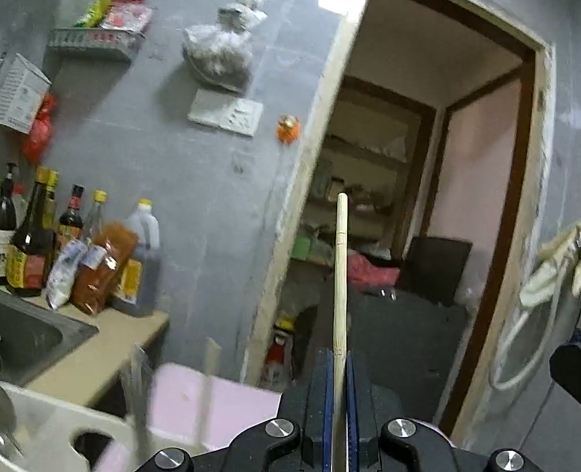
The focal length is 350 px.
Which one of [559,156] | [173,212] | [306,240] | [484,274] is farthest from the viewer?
[306,240]

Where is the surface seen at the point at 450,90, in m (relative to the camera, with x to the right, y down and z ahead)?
(1.026, -0.994, 2.032)

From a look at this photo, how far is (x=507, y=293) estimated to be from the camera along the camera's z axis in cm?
93.2

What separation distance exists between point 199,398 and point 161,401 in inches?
2.27

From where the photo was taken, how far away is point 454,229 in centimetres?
164.9

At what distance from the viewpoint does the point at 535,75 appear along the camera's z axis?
3.204ft

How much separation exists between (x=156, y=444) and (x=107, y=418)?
0.125 ft

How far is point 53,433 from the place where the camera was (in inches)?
6.51

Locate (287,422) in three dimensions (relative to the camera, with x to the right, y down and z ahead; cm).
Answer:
(-0.2, 4.5, 7.7)

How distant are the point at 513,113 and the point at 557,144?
1.618ft

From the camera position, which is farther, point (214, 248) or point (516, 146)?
point (516, 146)

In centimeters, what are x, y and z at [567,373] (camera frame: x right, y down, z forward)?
(11.0, 5.3, 10.1)

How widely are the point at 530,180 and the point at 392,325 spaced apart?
2.427ft

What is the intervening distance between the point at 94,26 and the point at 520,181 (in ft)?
4.466

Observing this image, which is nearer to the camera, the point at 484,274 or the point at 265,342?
the point at 265,342

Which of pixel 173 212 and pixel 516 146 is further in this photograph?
pixel 516 146

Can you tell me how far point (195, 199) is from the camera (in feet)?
2.706

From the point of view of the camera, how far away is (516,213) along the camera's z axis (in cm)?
97.9

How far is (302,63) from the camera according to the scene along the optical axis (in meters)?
0.848

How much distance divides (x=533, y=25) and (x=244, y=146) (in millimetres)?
1153

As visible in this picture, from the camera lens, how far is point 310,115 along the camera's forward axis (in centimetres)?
85.5

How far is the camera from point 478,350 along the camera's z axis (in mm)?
979

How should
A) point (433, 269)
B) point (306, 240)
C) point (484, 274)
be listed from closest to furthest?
point (484, 274) < point (433, 269) < point (306, 240)
